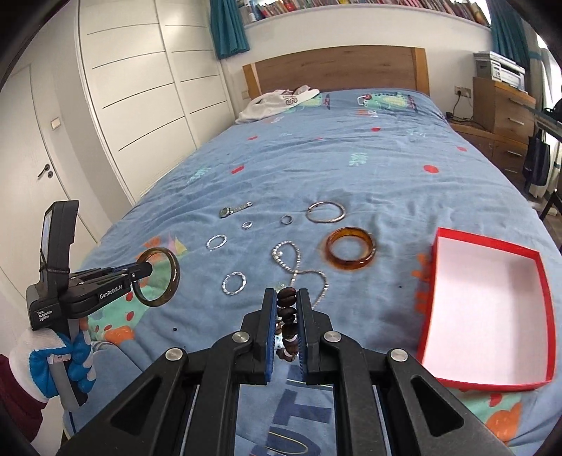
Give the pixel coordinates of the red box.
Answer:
(439,281)

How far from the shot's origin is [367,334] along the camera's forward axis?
8.32 inches

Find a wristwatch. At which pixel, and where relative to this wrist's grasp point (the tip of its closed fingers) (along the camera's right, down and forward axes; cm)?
(230, 210), offset (-12.2, -9.8, 32.9)

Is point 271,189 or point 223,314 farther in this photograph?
point 271,189

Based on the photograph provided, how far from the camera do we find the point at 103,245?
55.9cm

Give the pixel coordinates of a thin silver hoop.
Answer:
(326, 211)

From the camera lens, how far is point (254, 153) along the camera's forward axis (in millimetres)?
713

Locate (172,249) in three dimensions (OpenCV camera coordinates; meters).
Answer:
(-0.239, 0.022, 0.413)

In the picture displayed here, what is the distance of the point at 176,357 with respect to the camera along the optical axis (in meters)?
0.062

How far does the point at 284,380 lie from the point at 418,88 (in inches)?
76.35

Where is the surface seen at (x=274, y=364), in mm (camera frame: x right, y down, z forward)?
(-13, 139, 211)

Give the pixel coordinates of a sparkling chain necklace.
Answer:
[295,265]

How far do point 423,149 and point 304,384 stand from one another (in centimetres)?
70.1

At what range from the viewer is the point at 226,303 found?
0.957 ft

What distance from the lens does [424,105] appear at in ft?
3.116

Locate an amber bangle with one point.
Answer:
[350,253]

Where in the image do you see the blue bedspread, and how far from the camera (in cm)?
(351, 165), 51.0 cm

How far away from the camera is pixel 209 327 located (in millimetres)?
267

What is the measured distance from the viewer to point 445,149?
1.745ft

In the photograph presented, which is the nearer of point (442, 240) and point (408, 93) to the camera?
point (442, 240)

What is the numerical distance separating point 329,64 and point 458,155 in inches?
54.87

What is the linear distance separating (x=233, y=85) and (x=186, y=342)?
2.226m

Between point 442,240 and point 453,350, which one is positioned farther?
point 442,240
